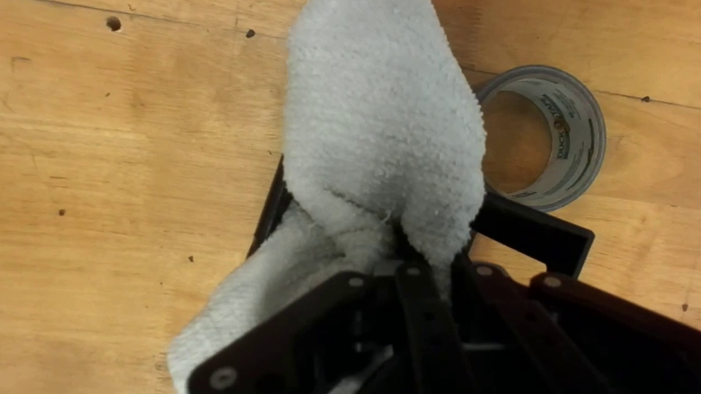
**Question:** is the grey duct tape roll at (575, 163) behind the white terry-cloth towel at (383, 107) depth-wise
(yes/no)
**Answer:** yes

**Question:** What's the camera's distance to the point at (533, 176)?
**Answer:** 30.3 cm or so.

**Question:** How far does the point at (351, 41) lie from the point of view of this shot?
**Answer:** The depth is 14.5 cm.

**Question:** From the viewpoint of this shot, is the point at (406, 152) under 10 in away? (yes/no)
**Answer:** yes

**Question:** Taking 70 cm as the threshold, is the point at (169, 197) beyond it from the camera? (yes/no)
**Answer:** no

